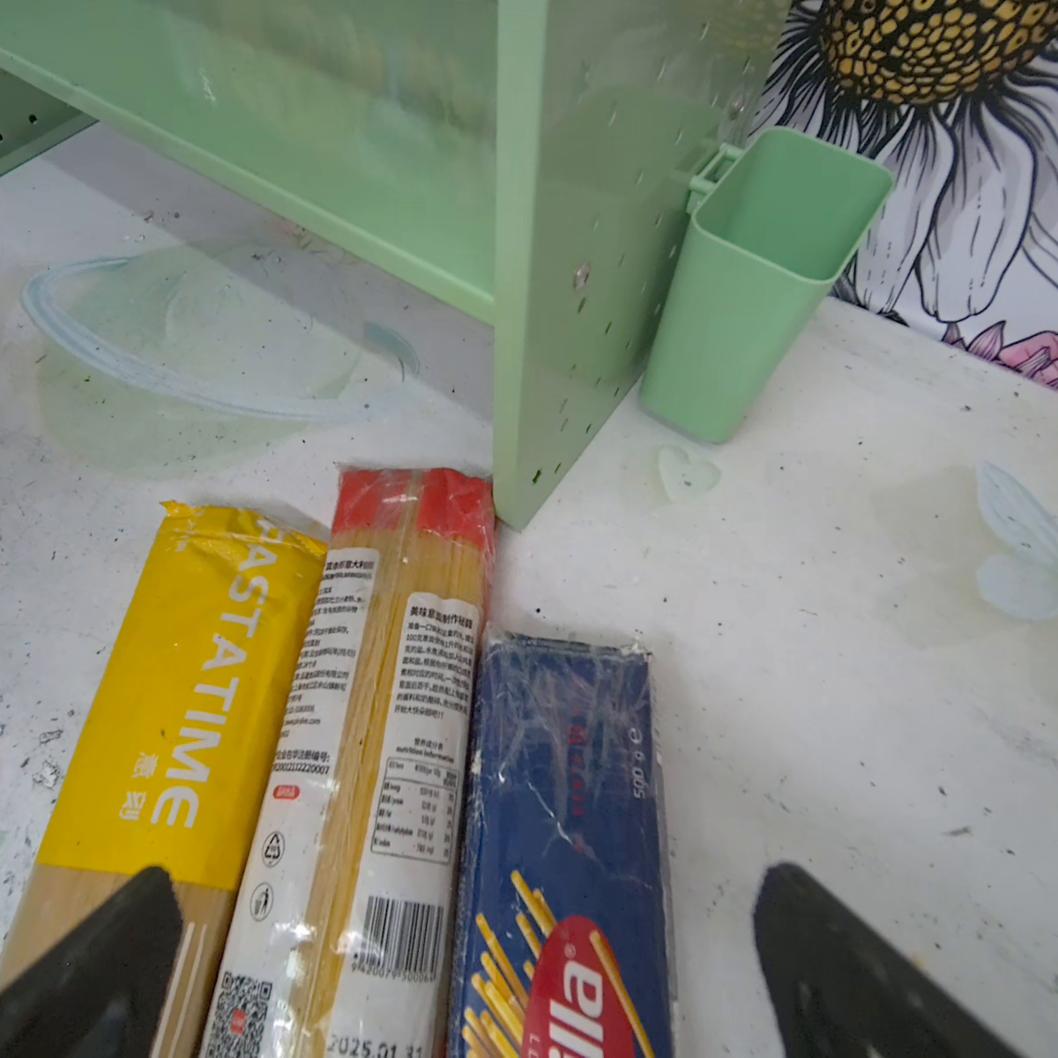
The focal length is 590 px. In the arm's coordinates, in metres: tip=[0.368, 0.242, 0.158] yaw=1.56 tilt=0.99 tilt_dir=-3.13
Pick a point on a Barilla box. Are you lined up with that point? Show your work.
Barilla box: at (562, 942)
Where the gripper would land, going straight down: (472, 909)
Error right in the image ≈ 0.027 m
Error up in the image ≈ -0.009 m
Image right, in the arm's axes = (cos(yaw), sin(yaw)) = (cos(1.56), sin(1.56)) = (0.011, 1.000)
Image up, in the arm's axes = (-sin(yaw), cos(yaw)) = (-1.000, 0.011)
Move = error right × image right + error up × image up = 0.027 × (0.011, 1.000) + (-0.009) × (-1.000, 0.011) = (0.009, 0.027) m
Target = tip + move = (0.368, 0.242) + (0.009, 0.027) = (0.377, 0.269) m
Length of the move = √(0.009² + 0.027²) = 0.028 m
Lined up (within 0.02 m)? 0.028 ≥ 0.02, so no
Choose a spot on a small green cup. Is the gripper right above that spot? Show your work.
Small green cup: at (786, 214)
Where the gripper would land, going straight down: (472, 909)
Error right in the image ≈ 0.156 m
Error up in the image ≈ 0.274 m
Image right, in the arm's axes = (cos(yaw), sin(yaw)) = (cos(1.56), sin(1.56)) = (0.011, 1.000)
Image up, in the arm's axes = (-sin(yaw), cos(yaw)) = (-1.000, 0.011)
Move = error right × image right + error up × image up = 0.156 × (0.011, 1.000) + 0.274 × (-1.000, 0.011) = (-0.272, 0.159) m
Target = tip + move = (0.368, 0.242) + (-0.272, 0.159) = (0.096, 0.401) m
Length of the move = √((-0.272)² + 0.159²) = 0.315 m
Lined up (within 0.02 m)? 0.315 ≥ 0.02, so no
